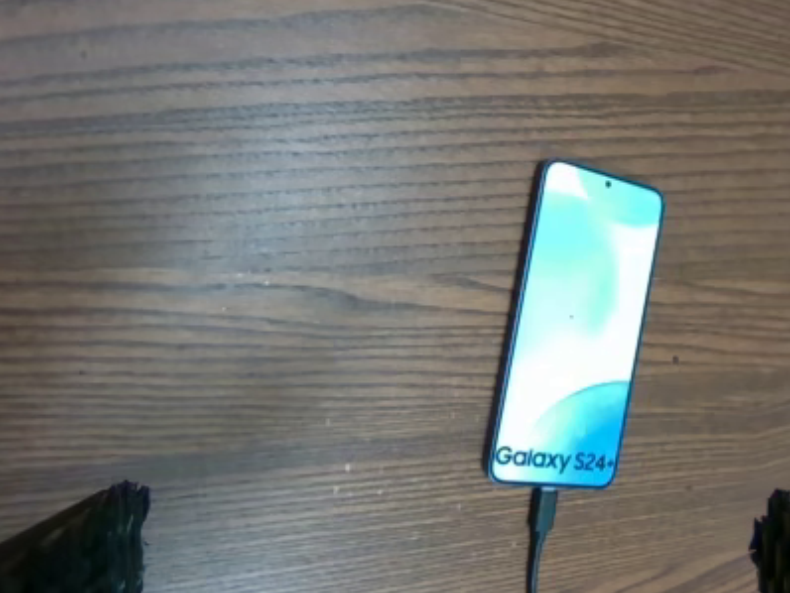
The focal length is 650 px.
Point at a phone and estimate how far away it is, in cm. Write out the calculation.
Pixel: (568, 371)
Edges: (547, 485), (605, 173)
Size in the image = √((605 − 547)² + (485 − 173)²) = 317 px
Actual size ≈ 15.6 cm
Depth = focal length × actual size / size in the image = 650 × 15.6 / 317 = 32.0 cm
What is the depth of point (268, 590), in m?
0.271
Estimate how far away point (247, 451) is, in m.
0.263
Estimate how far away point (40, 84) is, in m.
0.224
